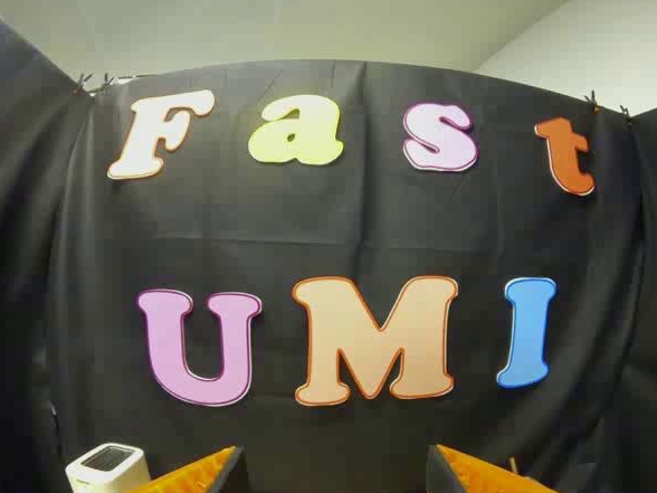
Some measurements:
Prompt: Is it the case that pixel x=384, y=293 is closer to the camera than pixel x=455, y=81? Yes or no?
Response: Yes.

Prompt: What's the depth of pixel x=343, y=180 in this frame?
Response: Approximately 81.5 centimeters.

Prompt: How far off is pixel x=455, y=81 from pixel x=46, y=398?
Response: Approximately 152.8 centimeters.

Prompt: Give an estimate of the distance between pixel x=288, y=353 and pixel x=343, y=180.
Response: Approximately 45.7 centimeters.

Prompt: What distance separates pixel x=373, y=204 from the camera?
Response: Approximately 79.8 centimeters.

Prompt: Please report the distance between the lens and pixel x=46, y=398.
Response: Approximately 65.2 centimeters.

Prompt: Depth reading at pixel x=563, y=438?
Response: Approximately 66.6 centimeters.

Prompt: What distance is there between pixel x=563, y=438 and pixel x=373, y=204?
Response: Approximately 86.5 centimeters.

